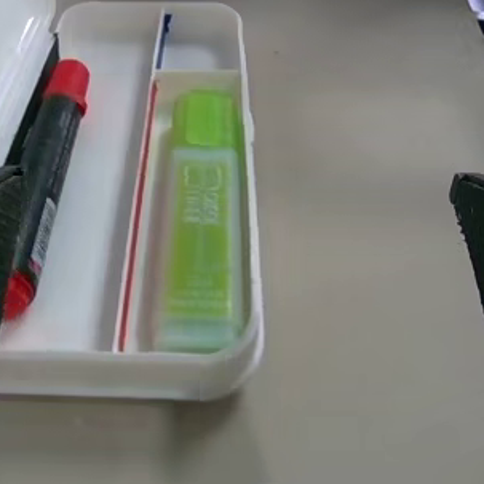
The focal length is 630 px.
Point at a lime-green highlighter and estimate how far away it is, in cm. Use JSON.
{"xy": [202, 261], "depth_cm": 18.2}
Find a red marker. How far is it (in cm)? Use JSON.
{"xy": [56, 126], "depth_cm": 21.8}
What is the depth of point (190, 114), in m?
0.233
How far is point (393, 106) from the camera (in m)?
0.258
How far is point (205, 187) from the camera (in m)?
0.207
